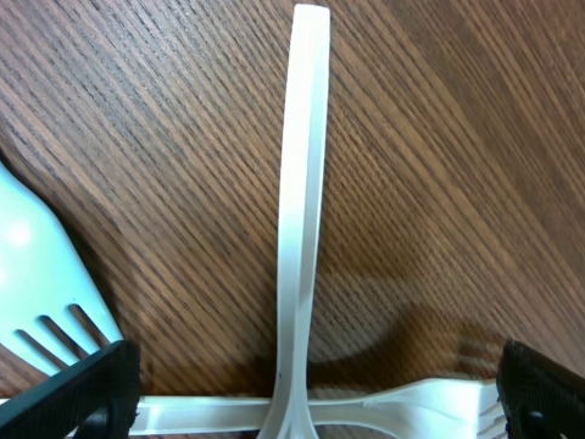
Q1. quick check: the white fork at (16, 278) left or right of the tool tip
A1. left

